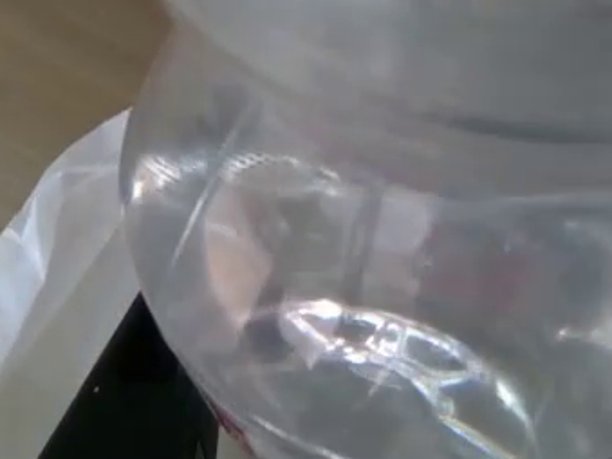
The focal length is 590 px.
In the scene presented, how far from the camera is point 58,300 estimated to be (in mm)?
219

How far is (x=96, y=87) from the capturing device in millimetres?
371

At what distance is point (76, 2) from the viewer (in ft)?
1.38

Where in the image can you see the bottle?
(448,270)

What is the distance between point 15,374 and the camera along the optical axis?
21.3 centimetres

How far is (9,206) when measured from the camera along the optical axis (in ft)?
1.04

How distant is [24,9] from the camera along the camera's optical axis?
1.373ft

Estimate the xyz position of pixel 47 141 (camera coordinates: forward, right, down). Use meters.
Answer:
(0.345, -0.150, -0.051)

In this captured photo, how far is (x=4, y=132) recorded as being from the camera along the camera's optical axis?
0.35 metres

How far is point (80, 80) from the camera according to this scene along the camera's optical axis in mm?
374
